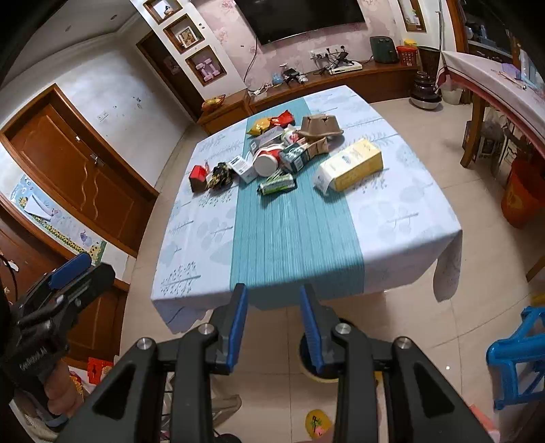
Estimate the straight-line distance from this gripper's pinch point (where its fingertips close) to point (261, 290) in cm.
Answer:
21.5

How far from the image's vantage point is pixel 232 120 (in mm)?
1599

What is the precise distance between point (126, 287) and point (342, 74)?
2.69 meters

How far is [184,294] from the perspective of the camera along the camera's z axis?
0.38m

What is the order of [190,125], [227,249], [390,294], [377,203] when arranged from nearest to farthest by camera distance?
[377,203]
[227,249]
[390,294]
[190,125]

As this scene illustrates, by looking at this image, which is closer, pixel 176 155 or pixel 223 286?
pixel 223 286

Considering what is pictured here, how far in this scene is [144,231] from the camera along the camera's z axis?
1.89 meters

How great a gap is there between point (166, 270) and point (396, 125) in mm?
1748

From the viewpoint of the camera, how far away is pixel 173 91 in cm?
257.3

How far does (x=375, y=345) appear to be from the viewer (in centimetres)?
6.5

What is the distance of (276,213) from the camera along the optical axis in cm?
38.9

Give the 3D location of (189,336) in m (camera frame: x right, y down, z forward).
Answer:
(-0.033, 0.039, 0.069)

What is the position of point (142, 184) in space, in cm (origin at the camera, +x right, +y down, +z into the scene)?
(-149.9, -56.9, 199.7)

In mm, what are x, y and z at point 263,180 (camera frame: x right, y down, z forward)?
(-22, -121, 455)

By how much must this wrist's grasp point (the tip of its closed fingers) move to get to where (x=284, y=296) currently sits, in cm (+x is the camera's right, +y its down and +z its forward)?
(1.8, 7.4, 23.0)

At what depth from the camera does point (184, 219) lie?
505 mm

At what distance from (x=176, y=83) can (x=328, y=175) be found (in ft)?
11.94

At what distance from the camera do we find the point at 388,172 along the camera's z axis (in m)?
0.33

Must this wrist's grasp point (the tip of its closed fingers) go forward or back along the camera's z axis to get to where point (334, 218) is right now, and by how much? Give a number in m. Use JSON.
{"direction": "forward", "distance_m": 0.203}

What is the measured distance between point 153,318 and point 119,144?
6.292 feet

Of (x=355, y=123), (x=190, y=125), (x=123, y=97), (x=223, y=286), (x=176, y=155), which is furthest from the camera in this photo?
(x=190, y=125)

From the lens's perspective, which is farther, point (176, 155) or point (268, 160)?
point (176, 155)

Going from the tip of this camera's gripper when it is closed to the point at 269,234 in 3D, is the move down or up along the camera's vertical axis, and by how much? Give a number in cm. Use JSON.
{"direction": "up", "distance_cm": 3.7}

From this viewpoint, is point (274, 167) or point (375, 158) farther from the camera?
point (274, 167)

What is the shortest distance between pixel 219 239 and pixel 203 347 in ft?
1.18

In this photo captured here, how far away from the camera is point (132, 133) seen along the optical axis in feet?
6.25

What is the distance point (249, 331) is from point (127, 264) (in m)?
1.45
